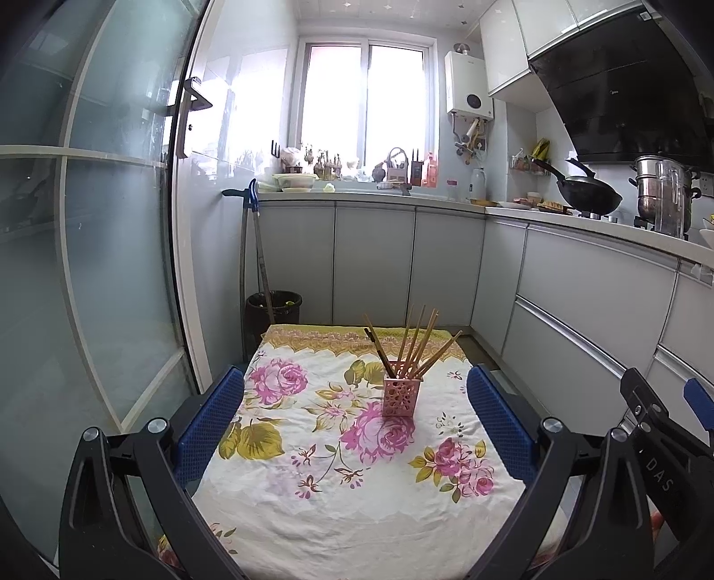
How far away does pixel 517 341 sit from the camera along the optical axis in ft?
3.452

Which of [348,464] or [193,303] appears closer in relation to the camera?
[348,464]

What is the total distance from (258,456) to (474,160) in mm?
2100

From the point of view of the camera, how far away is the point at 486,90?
4.672 feet

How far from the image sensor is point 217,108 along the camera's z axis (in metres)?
0.691

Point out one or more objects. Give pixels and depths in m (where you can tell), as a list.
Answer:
- glass sliding door (89, 267)
- floral cloth (312, 481): 0.363 m
- black bin (278, 306)
- pink perforated holder (400, 395): 0.520 m

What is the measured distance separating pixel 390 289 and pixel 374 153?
3.586 ft

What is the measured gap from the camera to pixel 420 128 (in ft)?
5.884

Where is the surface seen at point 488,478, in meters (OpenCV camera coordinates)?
(0.228, 0.323, 0.356)

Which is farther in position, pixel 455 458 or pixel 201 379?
pixel 201 379

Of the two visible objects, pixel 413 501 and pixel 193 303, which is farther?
pixel 193 303

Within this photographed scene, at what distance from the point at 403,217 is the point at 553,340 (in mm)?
901

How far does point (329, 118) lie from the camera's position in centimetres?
177.0

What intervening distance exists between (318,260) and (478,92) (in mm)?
1645

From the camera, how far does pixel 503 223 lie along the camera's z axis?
1180 mm

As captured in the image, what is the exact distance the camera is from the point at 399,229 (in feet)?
4.439

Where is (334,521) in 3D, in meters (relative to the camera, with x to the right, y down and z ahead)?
(-0.033, 0.330, 0.292)

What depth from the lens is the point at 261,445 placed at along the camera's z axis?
423mm
